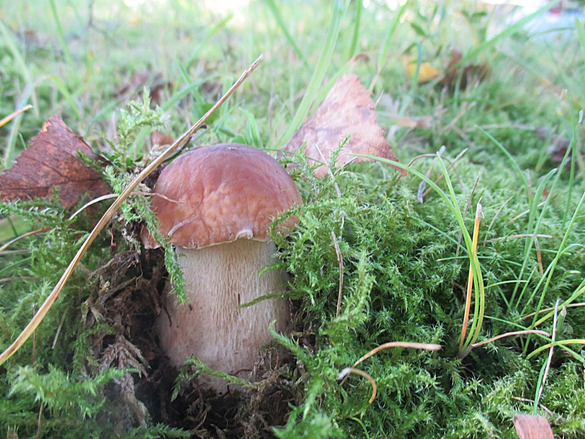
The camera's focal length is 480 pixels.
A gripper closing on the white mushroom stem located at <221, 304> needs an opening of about forty-three millimetres.
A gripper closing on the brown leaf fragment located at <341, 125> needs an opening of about forty-one millimetres.
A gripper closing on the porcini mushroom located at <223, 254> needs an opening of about forty-nine millimetres.
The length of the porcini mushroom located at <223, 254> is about ninety-five millimetres.
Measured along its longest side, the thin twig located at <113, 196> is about thirty-nine millimetres.
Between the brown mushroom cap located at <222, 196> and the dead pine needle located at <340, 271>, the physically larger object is the brown mushroom cap.
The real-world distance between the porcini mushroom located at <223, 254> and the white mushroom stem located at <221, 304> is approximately twenty-one millimetres.
